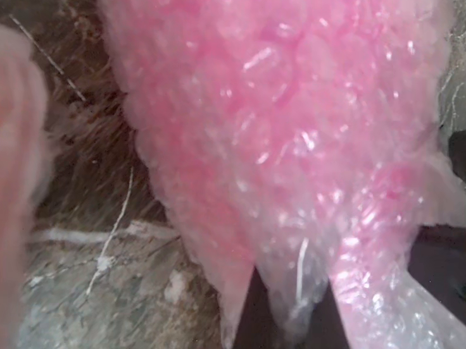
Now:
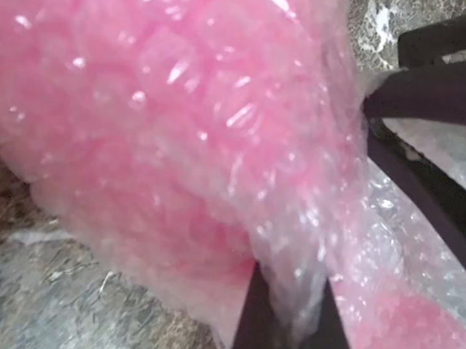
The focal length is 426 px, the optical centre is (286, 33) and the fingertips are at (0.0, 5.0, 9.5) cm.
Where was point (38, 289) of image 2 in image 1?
[20, 296]
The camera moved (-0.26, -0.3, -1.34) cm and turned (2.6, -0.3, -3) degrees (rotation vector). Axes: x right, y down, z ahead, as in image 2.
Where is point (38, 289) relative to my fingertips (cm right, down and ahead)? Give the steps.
In image 1: (20, 296)
Lens distortion: small
Corrected for the turn = (20, 296) rotated by (-2.6, 0.3, 3) degrees = (1, 308)
Shift in x = 1 - 38 = -37 px
Pixels from centre = 1 - 286 = -285 px
Depth = (focal length * move right - pixels from centre * move ahead) / shift = (426 * (-0.26) - (-285) * (-1.34)) / (-37) = (-110.76 - 381.9) / (-37) = -492.66 / (-37) = 13.3 cm
Right of the camera: about -7.7 cm
Down from the camera: about 7.5 cm
From the fingertips = (right, down, depth) - fingertips = (-7.7, 7.5, 13.3) - (0.0, 5.0, 9.5) = (-7.7, 2.5, 3.8) cm
Between the fingers? no
